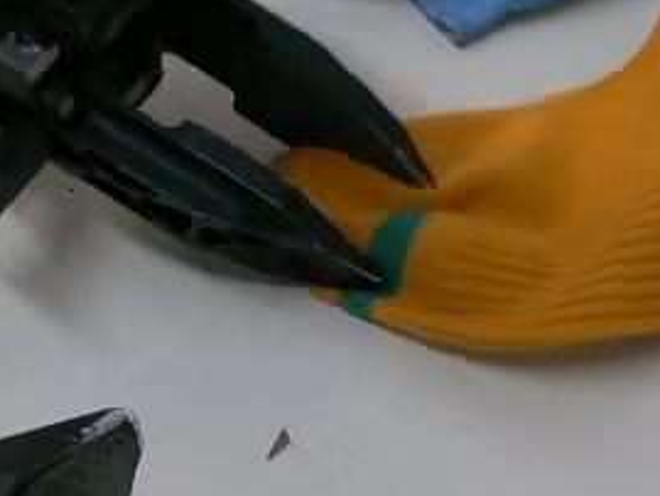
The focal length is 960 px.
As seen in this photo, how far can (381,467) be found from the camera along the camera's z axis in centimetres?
18.1

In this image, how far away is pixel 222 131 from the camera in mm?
248

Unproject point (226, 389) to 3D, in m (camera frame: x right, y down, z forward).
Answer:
(-0.021, 0.029, 0.198)

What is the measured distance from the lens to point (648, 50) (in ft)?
0.72

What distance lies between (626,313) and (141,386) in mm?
100

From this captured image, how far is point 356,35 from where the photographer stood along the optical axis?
259mm

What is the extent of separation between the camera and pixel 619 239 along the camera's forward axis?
0.618ft

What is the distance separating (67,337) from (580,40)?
5.70 inches

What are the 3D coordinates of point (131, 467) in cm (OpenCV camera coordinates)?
(-2.1, 2.4, 10.3)

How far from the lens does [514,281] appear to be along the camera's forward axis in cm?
19.5

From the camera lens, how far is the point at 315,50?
22.5 centimetres

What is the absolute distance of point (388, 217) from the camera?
21.4 cm

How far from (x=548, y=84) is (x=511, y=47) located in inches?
0.66

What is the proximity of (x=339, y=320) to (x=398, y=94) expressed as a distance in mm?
68

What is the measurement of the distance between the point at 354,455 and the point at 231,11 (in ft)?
0.35

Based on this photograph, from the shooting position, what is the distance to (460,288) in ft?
0.65

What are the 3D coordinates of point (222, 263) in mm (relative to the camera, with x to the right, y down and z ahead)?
(-24, 4, 218)

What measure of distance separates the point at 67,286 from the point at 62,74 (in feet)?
0.16
